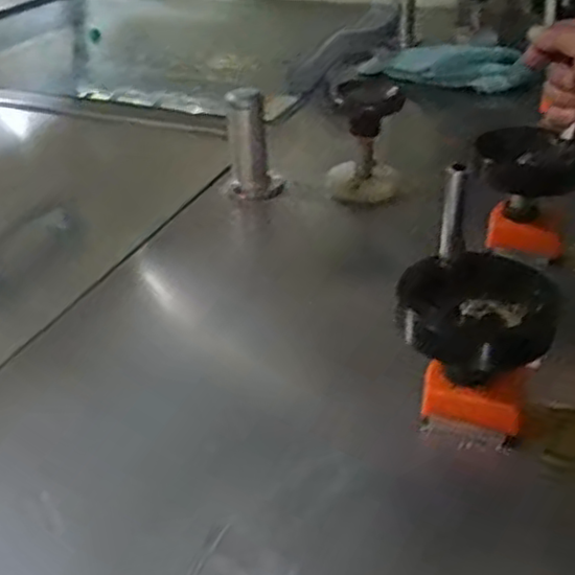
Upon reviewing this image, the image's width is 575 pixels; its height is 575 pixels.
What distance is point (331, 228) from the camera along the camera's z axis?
0.83 meters

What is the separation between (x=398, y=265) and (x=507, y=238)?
0.613 feet

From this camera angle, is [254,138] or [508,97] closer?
[254,138]

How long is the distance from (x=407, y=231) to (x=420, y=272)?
1.084ft

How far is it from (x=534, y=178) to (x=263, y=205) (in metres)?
0.30

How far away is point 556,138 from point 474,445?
1.117ft

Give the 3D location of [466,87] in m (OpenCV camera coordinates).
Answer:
(0.282, -0.314, 1.160)

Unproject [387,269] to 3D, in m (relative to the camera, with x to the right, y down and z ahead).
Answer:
(0.116, -0.021, 0.852)

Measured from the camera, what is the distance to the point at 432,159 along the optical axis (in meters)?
1.15

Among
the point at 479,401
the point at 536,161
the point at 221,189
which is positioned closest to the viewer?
the point at 479,401

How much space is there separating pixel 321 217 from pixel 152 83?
911 millimetres

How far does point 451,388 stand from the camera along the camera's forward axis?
0.48 meters

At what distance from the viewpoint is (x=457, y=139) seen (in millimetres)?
1125

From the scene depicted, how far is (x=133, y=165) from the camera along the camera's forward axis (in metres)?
1.31

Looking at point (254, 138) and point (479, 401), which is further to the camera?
point (254, 138)

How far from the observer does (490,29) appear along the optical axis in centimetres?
144.0

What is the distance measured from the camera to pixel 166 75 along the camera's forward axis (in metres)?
1.52

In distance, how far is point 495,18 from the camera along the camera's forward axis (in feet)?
4.70

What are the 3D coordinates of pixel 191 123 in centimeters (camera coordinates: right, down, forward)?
(-13.6, -23.2, 105.4)

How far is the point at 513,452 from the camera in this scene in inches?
18.67

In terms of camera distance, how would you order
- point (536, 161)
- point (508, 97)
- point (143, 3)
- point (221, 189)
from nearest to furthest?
point (536, 161) → point (221, 189) → point (508, 97) → point (143, 3)

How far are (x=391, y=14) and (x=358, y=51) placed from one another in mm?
151

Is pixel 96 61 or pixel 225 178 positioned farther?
pixel 96 61
